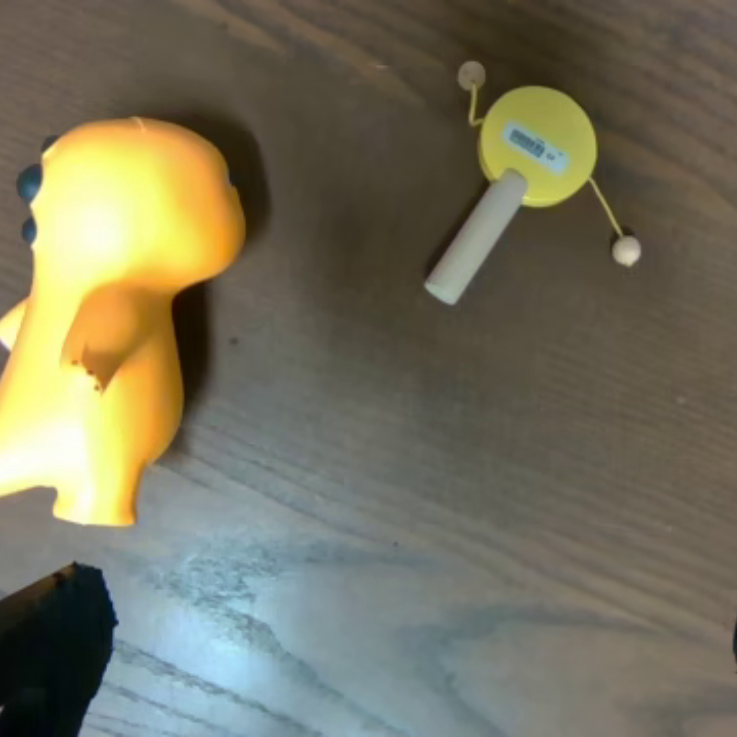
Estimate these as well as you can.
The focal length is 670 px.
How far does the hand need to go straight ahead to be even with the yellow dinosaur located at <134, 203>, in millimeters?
142mm
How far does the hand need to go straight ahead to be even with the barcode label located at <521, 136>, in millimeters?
218mm
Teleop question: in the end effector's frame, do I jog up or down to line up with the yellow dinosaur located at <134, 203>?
up
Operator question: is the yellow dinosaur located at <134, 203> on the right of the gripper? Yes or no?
no
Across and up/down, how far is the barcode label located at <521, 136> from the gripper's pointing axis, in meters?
0.044m to the right and 0.038m up
